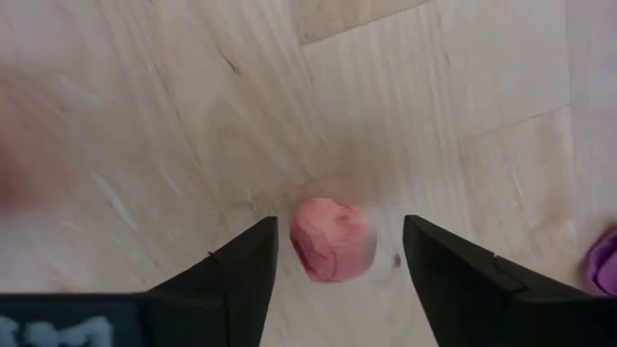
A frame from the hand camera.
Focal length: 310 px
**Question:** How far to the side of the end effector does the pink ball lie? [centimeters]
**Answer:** Left by 0.3cm.

